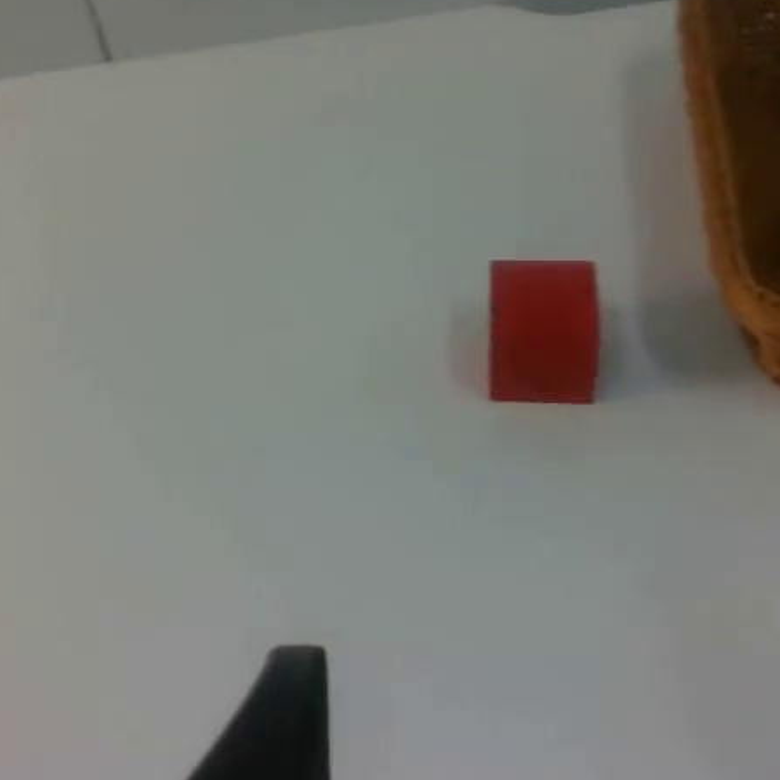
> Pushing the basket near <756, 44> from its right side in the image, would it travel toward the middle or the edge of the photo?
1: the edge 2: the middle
2
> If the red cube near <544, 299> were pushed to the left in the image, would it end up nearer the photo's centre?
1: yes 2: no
1
